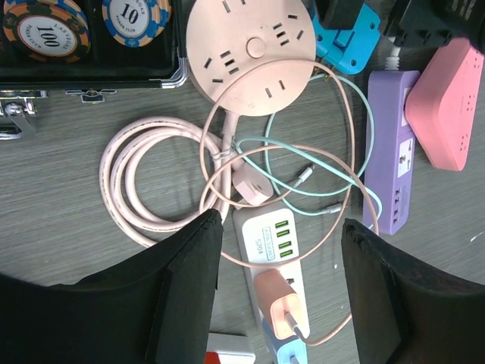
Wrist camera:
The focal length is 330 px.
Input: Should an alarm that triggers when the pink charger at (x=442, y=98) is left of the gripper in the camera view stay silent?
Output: Yes
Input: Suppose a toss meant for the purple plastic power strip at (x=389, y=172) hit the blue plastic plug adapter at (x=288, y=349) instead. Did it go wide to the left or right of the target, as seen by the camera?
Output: Left
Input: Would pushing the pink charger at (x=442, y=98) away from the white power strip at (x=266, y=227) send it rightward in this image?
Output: Yes
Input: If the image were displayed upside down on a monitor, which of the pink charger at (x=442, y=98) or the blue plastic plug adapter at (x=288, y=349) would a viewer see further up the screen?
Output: The blue plastic plug adapter
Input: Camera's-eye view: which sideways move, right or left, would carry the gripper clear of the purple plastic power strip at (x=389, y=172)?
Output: Left
